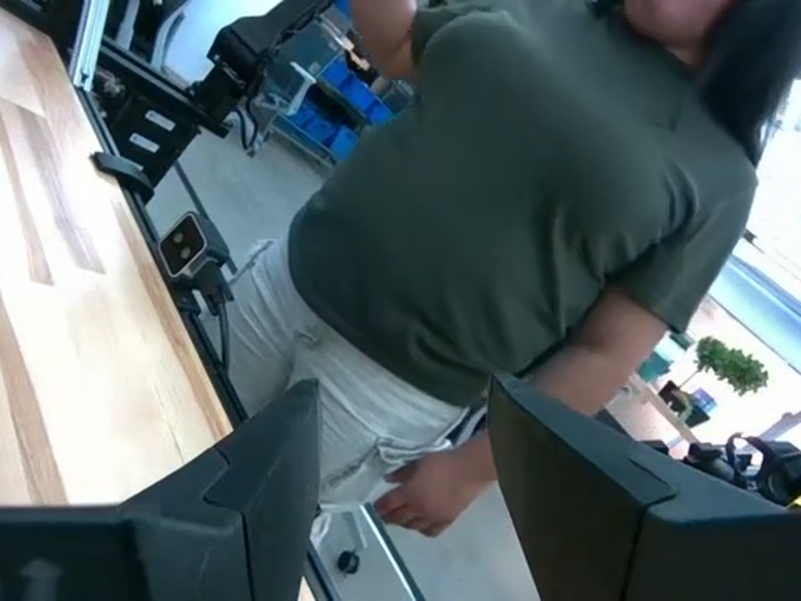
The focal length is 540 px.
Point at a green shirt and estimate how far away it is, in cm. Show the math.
Position in the image: (553, 184)
Edge pixels: (420, 387), (633, 34)
Apparent span = √((633 - 420)² + (387 - 34)²) = 412 px
Physical span ≈ 41.4 cm
Depth = focal length × physical span / apparent span = 540 × 41.4 / 412 = 54.3 cm
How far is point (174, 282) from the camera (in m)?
0.413
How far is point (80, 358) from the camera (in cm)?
29.7
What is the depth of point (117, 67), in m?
0.713
